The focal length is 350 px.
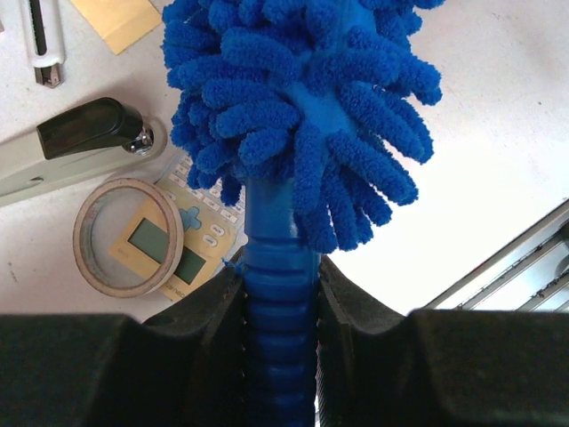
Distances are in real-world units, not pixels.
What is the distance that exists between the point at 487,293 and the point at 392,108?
0.833 feet

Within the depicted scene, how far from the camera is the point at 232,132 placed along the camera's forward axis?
89mm

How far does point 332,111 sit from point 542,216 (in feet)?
0.940

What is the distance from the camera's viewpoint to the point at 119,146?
0.877ft

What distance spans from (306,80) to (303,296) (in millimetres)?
60

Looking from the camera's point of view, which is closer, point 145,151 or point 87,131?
point 87,131

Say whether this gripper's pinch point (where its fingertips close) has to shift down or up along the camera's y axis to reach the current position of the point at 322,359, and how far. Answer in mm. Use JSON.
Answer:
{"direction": "down", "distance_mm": 25}

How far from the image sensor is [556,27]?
0.979 ft

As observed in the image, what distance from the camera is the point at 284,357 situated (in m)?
0.102

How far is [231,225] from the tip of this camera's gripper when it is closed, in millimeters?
127

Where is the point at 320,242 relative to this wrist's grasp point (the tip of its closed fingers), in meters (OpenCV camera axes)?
(0.012, -0.010, -0.052)

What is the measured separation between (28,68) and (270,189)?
30.8 cm

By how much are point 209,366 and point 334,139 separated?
0.197ft

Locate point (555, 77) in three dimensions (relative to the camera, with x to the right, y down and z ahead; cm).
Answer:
(23.1, -11.6, 29.6)

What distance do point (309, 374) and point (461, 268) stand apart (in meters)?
0.227

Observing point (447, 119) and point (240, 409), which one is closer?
point (240, 409)

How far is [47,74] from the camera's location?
284 millimetres

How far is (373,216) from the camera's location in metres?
0.097

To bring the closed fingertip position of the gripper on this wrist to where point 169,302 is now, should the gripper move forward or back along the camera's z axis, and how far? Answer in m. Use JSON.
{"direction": "forward", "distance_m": 0.130}

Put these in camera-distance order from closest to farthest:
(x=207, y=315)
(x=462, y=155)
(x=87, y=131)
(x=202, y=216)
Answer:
(x=207, y=315), (x=87, y=131), (x=202, y=216), (x=462, y=155)

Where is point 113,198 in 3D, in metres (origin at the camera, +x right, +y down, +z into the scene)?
(-0.139, -0.012, 0.281)

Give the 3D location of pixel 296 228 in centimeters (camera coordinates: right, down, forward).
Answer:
(0.3, 0.4, 10.2)

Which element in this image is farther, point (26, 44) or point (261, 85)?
point (26, 44)

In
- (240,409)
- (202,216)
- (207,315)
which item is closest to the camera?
(207,315)

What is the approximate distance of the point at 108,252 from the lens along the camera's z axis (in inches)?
11.05

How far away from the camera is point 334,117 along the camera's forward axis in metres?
0.090

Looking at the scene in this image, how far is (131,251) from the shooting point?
0.269 metres
